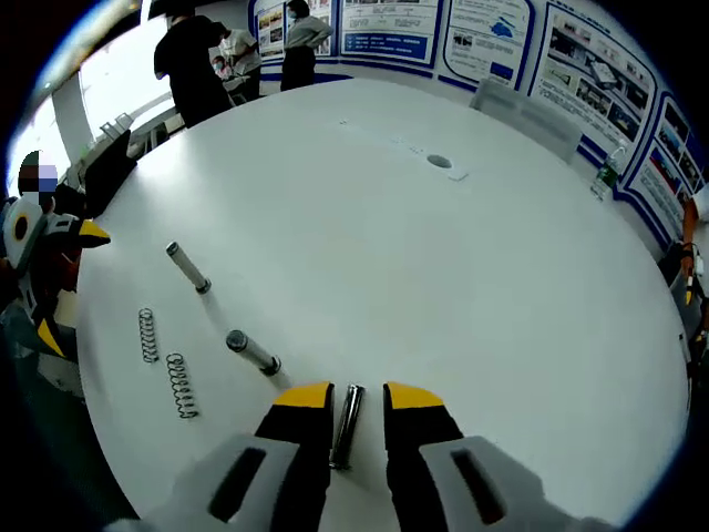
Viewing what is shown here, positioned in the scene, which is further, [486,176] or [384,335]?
[486,176]

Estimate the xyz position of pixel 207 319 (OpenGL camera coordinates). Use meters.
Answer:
(-0.125, -0.038, -0.163)

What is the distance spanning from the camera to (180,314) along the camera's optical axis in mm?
163

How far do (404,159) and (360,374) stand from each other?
0.30 metres

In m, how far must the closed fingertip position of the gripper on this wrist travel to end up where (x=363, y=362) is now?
0.03

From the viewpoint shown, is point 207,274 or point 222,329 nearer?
point 222,329

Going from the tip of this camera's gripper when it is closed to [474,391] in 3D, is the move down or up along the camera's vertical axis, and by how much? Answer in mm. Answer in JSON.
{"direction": "down", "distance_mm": 24}

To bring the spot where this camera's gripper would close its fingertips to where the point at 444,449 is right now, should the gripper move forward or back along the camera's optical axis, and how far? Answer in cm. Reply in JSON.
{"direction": "back", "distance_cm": 7.2}

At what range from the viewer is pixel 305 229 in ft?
0.72

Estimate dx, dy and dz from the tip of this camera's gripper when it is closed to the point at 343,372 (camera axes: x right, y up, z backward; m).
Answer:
(-0.014, -0.005, -0.024)

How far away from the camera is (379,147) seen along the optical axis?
328 mm

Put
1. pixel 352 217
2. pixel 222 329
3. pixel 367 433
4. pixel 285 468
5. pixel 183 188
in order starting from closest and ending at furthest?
1. pixel 285 468
2. pixel 367 433
3. pixel 222 329
4. pixel 352 217
5. pixel 183 188

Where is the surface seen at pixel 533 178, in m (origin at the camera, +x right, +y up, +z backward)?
(0.343, 0.187, -0.337)

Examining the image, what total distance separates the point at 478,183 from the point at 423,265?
0.19m

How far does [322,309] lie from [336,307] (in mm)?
10

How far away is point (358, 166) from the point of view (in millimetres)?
291

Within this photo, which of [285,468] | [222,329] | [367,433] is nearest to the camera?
[285,468]

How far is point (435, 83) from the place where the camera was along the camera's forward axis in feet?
4.63

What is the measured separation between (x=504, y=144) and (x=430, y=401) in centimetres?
59.6

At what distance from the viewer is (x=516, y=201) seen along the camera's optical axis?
10.98 inches

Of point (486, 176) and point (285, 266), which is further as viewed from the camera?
point (486, 176)

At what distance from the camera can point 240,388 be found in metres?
0.14

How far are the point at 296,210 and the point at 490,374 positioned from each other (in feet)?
0.78

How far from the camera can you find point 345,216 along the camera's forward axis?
0.23 m

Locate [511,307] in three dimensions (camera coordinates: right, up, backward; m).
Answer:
(0.140, -0.030, -0.181)

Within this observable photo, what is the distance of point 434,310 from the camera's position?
0.584ft

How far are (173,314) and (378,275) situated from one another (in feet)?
0.63
